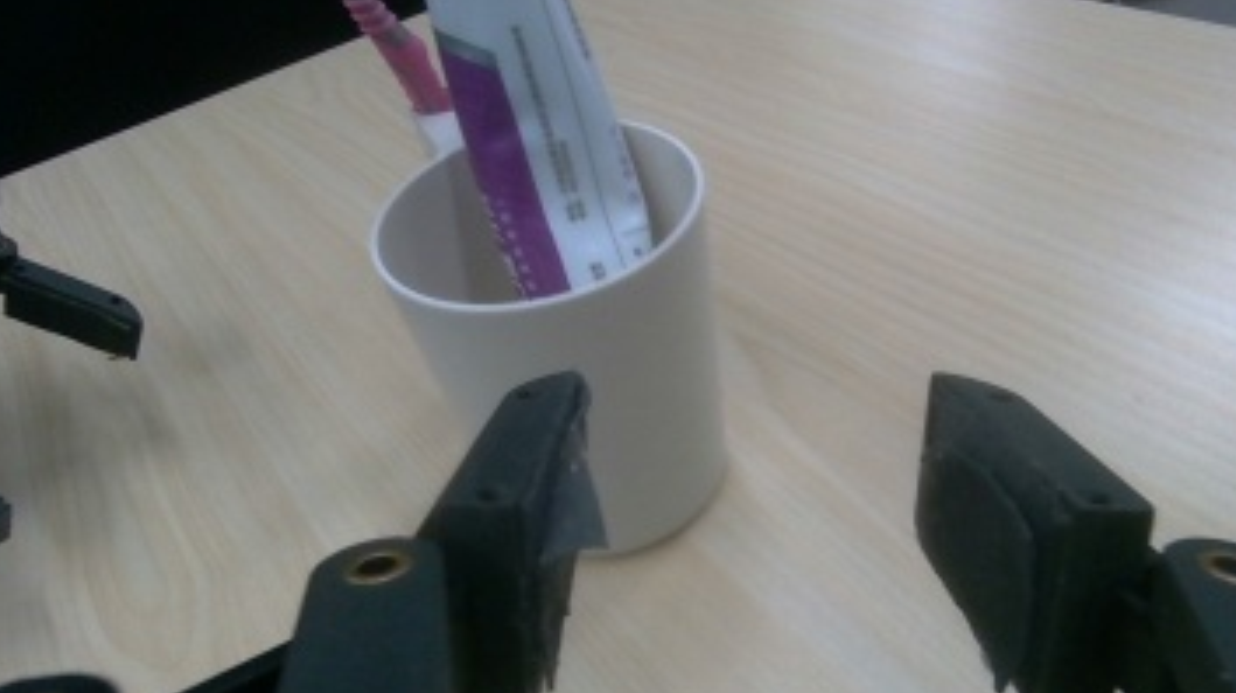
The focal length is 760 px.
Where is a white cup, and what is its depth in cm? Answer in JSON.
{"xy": [628, 330], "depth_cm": 15.9}
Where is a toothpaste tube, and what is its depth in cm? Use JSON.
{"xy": [533, 106], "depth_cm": 18.0}
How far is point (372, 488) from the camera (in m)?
0.248
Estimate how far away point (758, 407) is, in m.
0.252
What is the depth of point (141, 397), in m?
0.295
